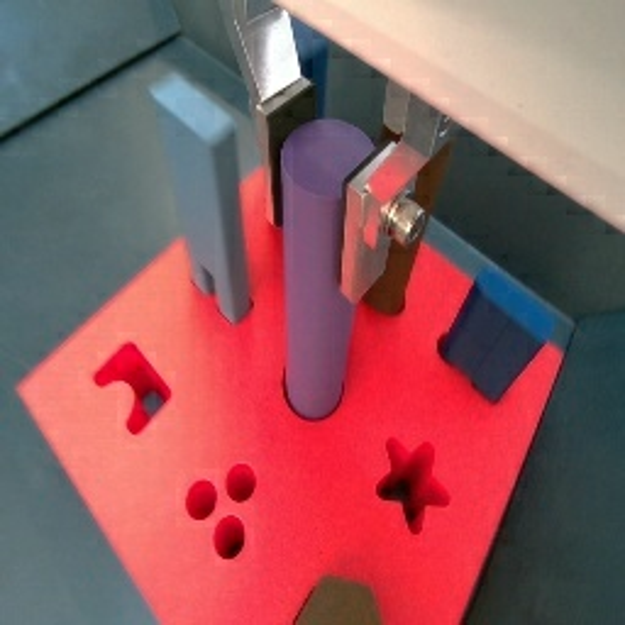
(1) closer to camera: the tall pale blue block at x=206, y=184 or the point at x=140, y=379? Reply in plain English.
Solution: It's the tall pale blue block.
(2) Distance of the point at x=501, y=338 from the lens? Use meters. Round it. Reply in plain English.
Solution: It's about 0.19 m away.
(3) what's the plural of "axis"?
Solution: axes
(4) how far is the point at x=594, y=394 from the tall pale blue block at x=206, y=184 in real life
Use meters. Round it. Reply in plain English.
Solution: Looks like 0.26 m.
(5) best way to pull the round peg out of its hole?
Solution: Grip it firmly near the top and lift straight up along its axis so it doesn't bind.
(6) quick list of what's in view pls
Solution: red board, shaped holes, coloured pegs, metal gripper fingers
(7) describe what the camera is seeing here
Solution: Metal gripper fingers are around a purple cylinder standing in a red board with shaped holes and several other pegs.
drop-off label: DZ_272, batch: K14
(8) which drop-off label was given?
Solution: The drop-off label is DZ_272.
